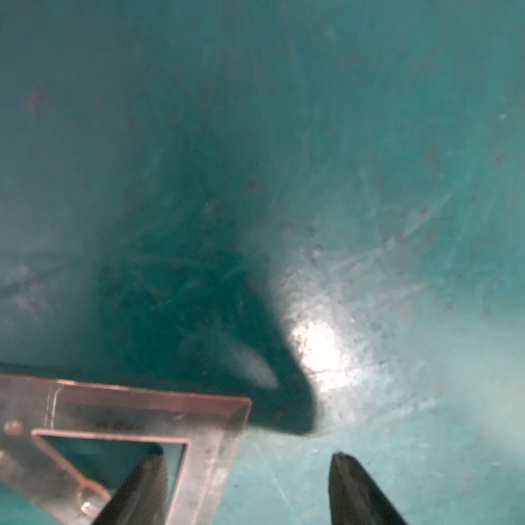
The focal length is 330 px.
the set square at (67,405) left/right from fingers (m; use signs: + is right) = -0.04
